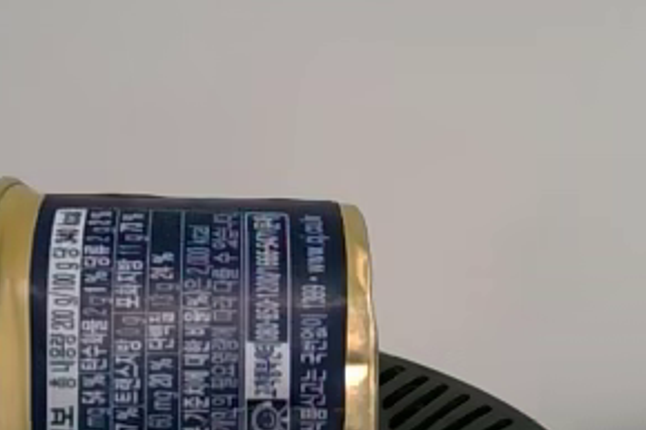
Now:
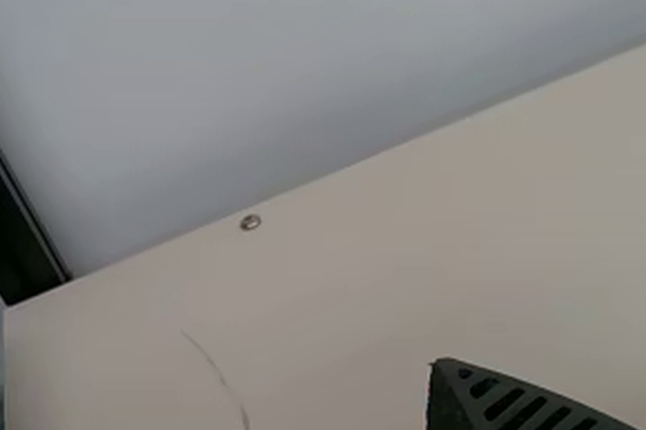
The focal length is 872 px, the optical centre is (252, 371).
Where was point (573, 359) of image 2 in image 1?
out of view
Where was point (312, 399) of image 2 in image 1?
out of view
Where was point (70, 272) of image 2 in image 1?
out of view
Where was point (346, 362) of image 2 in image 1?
out of view
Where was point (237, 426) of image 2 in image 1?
out of view
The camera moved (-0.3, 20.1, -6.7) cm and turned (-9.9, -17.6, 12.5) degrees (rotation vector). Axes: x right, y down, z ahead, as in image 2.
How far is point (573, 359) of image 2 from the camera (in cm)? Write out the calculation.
Same point in image 1: out of view, so can't triangulate
Depth: about 38.5 cm
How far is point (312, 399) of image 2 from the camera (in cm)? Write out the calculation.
Same point in image 1: out of view, so can't triangulate
Depth: about 41.4 cm
